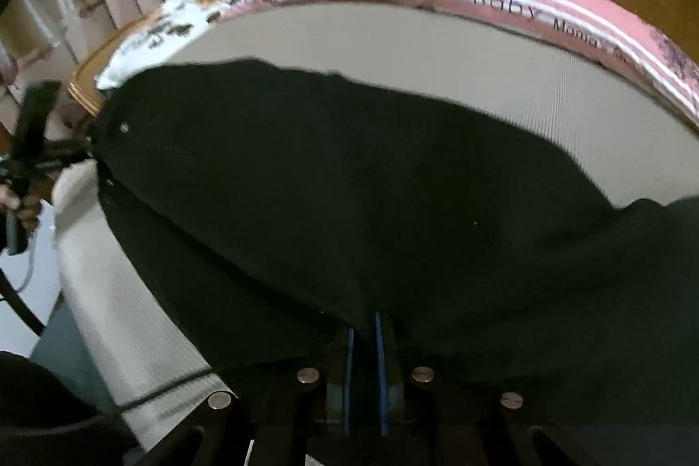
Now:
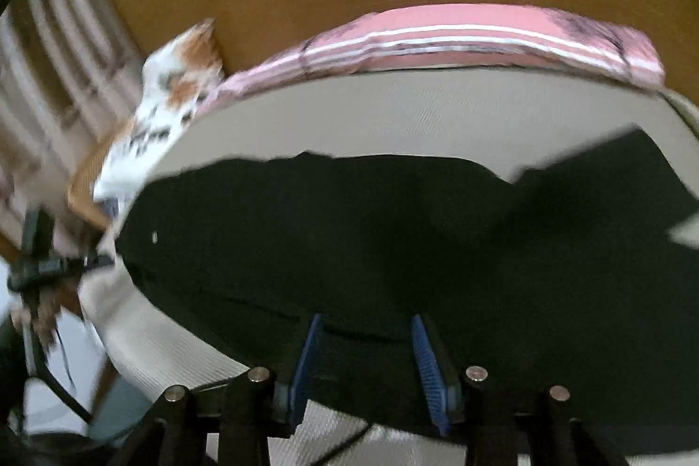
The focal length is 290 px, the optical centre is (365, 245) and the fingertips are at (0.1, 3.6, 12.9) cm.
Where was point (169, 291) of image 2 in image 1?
[126, 211]
